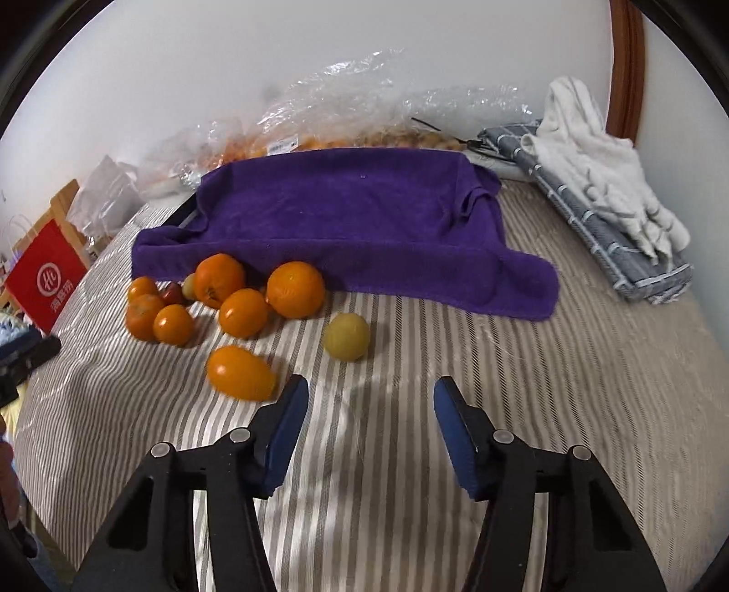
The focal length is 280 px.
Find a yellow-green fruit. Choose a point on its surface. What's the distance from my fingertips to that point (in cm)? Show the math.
Where the fingertips would meet: at (372, 387), depth: about 12.9 cm
Yellow-green fruit: at (347, 337), depth: about 15.2 cm
Ahead = object depth - fingertip depth = 15.2 - 12.9 = 2.3 cm
Right of the fingertips: about -1.3 cm
Down from the fingertips: about -2.2 cm
Distance = sqrt(ahead^2 + right^2 + down^2) = sqrt(2.3^2 + (-1.3)^2 + (-2.2)^2) = 3.4 cm
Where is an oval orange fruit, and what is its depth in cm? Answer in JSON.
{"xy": [241, 373], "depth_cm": 13.5}
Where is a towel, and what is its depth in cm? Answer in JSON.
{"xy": [346, 218], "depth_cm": 25.3}
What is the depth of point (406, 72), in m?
0.295
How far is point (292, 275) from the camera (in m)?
0.172
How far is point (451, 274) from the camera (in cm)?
17.3
